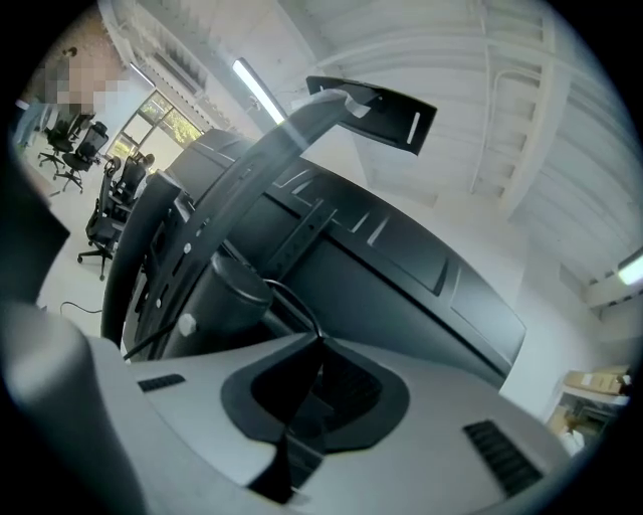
the spot at pixel column 346, row 264 camera range: 8.4 inches
farther of the spot at pixel column 291, row 216 and the spot at pixel column 235, row 215: The spot at pixel column 291, row 216
the spot at pixel column 387, row 334 distance from lens: 7.0 inches
the spot at pixel column 370, row 228 z-depth: 9.2 inches
